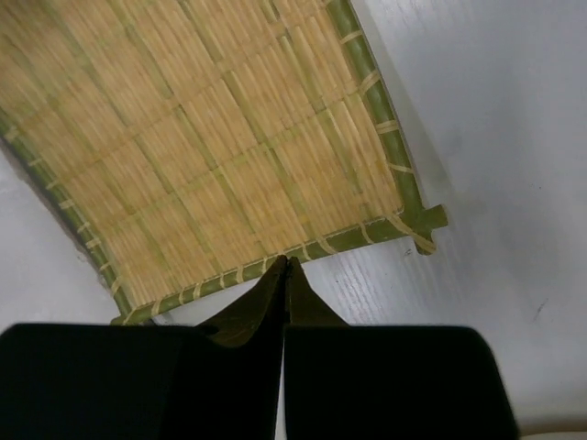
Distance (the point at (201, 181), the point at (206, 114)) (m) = 0.04
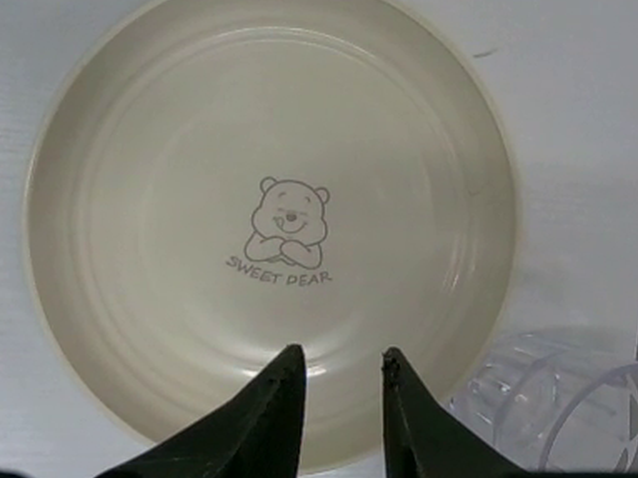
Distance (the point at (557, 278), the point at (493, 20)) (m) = 0.13
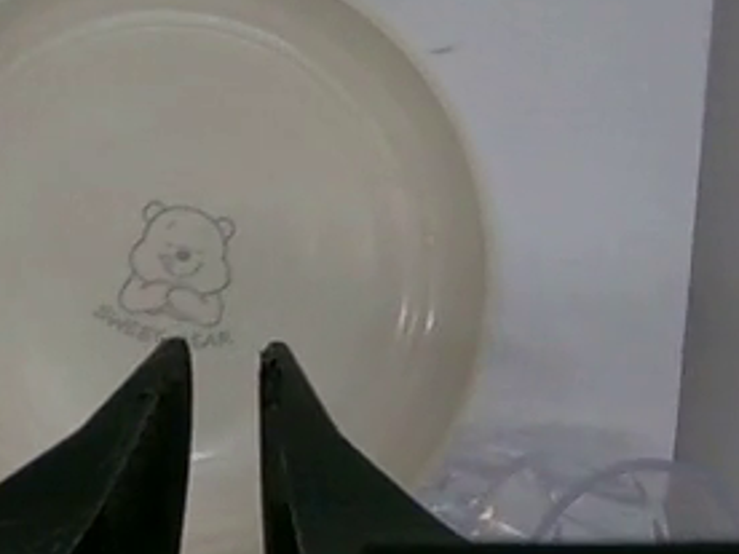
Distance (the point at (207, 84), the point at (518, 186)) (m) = 0.12
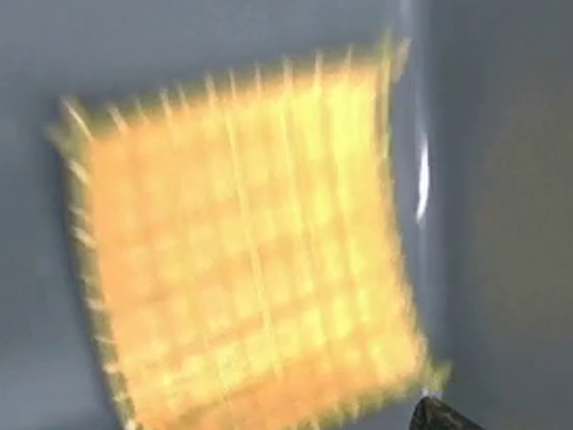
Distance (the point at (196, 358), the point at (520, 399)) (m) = 0.21
